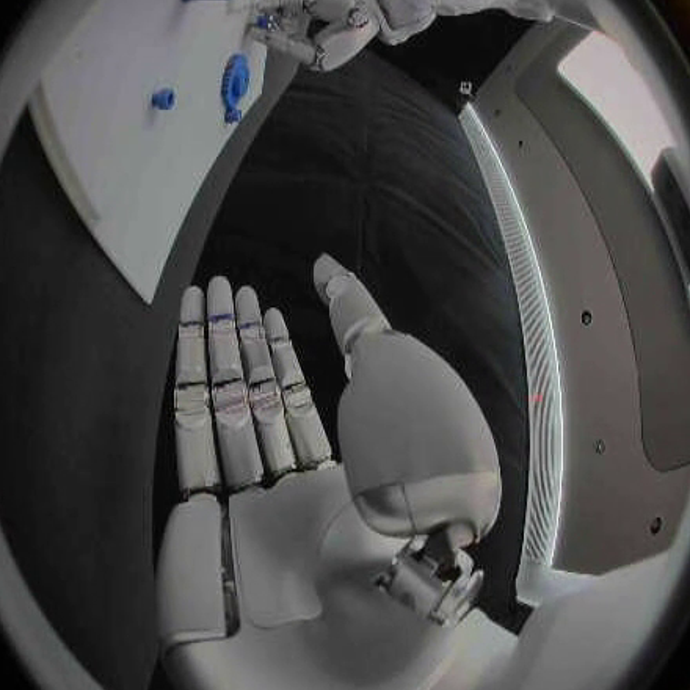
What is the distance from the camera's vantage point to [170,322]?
0.801 feet

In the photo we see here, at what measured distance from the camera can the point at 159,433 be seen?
242mm

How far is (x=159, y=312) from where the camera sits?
0.696 feet

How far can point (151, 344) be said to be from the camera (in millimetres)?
205

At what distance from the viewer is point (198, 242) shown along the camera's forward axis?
0.915ft
